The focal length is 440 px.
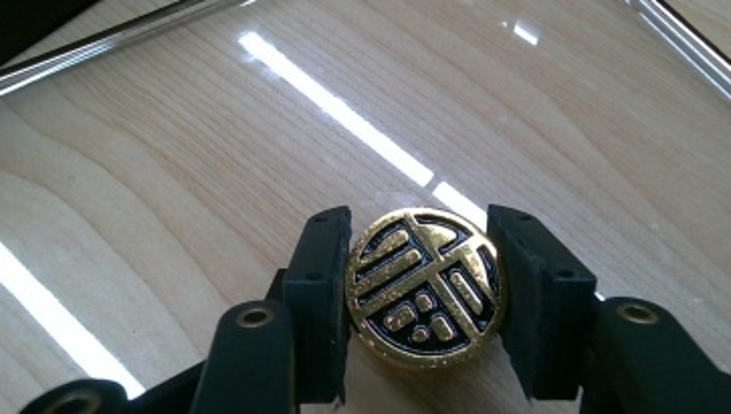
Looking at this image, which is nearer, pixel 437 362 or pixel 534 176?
pixel 437 362

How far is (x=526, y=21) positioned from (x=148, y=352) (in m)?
0.155

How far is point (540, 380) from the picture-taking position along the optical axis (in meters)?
0.072

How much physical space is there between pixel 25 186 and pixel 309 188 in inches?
3.27

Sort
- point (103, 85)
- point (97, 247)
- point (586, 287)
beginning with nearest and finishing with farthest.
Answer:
point (586, 287)
point (97, 247)
point (103, 85)

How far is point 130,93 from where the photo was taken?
14.2 centimetres

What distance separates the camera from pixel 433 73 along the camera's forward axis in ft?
0.468

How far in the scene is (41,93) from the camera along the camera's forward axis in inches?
5.64

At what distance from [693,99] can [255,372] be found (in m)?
0.155

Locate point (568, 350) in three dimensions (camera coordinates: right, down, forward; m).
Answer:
(0.033, 0.023, 0.070)

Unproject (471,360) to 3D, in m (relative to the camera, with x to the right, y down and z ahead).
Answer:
(0.027, 0.038, 0.108)

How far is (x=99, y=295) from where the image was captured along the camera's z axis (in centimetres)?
11.7

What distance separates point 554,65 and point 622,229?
0.192 feet

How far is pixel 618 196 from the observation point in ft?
0.408

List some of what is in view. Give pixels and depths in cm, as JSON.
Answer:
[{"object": "round black-and-gold knob", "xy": [423, 289], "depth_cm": 8.2}]

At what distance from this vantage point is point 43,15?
5.82 inches

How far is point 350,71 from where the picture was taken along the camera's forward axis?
0.471ft

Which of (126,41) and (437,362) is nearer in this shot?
(437,362)
